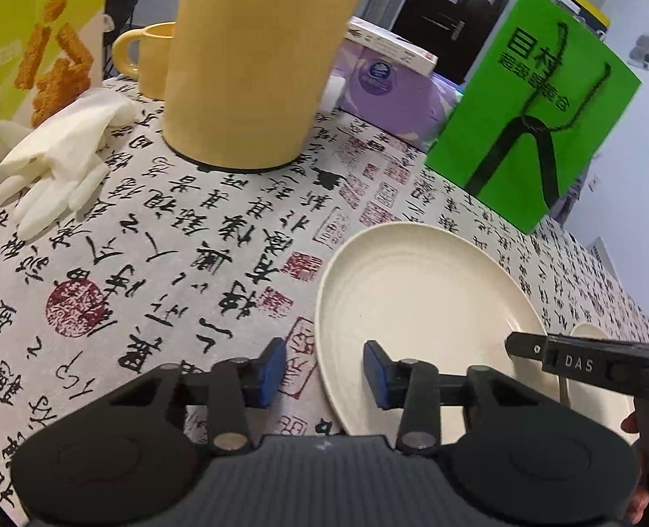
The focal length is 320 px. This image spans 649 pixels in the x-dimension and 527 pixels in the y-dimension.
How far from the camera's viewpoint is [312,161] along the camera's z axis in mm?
297

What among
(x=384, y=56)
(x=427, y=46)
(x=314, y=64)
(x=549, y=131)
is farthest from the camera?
(x=427, y=46)

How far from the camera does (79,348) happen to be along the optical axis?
0.130 m

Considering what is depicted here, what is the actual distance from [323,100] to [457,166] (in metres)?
0.182

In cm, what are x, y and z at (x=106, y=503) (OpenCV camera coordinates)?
(-3.7, 4.1, 3.4)

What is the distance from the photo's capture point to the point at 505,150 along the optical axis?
0.326m

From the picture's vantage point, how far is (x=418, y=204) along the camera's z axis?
1.025 ft

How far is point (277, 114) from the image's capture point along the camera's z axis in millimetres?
227

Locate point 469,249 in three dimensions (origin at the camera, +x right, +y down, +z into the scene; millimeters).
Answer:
(120, -12, 249)

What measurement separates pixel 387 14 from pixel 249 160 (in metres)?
4.319

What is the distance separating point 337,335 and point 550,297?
0.286 meters

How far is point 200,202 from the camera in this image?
0.724 ft

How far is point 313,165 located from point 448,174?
7.35 inches

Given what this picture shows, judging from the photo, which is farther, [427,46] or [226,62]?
[427,46]

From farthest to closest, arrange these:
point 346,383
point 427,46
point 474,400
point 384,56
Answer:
1. point 427,46
2. point 384,56
3. point 346,383
4. point 474,400

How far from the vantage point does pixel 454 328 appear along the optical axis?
0.207 meters

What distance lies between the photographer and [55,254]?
0.152 meters

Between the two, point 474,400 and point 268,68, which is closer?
point 474,400

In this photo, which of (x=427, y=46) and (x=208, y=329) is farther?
(x=427, y=46)

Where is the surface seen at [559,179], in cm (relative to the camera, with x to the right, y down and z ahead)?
(29.2, -10.6, 31.3)

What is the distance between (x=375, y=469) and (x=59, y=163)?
254 mm

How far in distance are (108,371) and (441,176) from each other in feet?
1.285

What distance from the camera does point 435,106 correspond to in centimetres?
35.1
